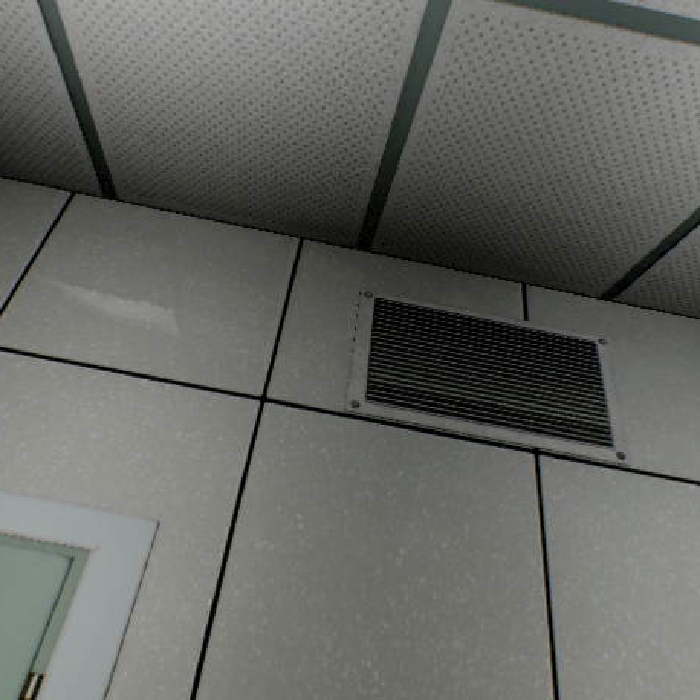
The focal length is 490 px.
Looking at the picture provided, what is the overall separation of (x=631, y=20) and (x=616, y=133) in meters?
0.31

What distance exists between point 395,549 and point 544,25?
4.67 ft

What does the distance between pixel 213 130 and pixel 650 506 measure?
1.85 m

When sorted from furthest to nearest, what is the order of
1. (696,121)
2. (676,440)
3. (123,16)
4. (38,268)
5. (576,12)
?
1. (676,440)
2. (38,268)
3. (696,121)
4. (123,16)
5. (576,12)

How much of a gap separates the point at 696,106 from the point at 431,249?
871 millimetres

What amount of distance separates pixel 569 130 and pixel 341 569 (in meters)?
1.39

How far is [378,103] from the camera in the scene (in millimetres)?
1362

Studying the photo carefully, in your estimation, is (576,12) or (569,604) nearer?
(576,12)

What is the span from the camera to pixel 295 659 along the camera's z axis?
1.29m

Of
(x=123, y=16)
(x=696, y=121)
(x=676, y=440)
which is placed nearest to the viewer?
(x=123, y=16)

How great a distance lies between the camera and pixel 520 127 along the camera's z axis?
1.39 m

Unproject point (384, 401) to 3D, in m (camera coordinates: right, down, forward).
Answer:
(0.11, 0.17, 1.65)

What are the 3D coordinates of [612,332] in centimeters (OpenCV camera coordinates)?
(102, -8, 198)

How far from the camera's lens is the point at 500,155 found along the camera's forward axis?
1.48 meters

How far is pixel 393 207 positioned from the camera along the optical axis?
67.2 inches

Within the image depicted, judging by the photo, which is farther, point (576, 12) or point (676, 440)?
point (676, 440)

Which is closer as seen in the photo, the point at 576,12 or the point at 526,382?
the point at 576,12

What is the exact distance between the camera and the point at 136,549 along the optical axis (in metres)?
1.31

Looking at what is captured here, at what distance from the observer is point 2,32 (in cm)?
128

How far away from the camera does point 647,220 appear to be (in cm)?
164

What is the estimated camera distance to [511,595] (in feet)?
4.81

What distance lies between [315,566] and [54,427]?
0.87 metres

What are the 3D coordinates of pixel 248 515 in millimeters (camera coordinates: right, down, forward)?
(-296, 471, 1425)
